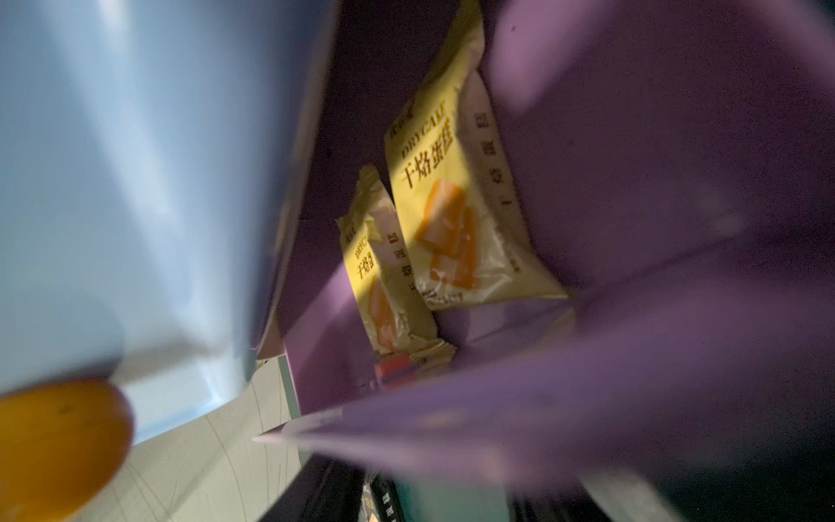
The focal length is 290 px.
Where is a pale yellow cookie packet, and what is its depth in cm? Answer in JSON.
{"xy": [476, 263], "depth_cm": 9.4}
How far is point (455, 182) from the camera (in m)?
0.093
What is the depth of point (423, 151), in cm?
10.1
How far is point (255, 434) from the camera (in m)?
0.528
